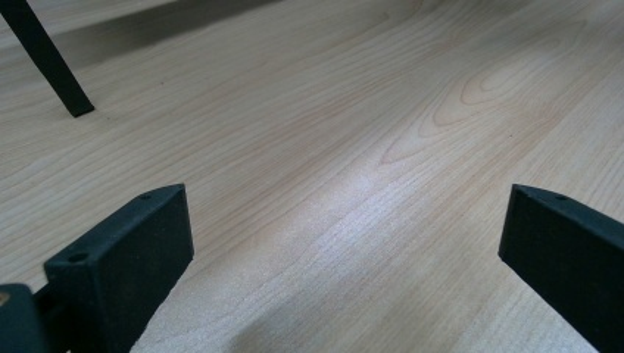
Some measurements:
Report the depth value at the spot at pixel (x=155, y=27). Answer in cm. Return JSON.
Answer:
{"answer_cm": 21.3}
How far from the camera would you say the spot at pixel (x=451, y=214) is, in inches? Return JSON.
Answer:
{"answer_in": 4.4}
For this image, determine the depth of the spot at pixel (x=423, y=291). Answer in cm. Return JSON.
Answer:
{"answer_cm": 9.3}
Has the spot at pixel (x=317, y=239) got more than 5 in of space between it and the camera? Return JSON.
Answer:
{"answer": false}
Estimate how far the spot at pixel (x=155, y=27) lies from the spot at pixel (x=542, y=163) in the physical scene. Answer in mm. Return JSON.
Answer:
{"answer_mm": 235}
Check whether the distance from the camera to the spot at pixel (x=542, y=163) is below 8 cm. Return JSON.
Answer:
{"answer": false}
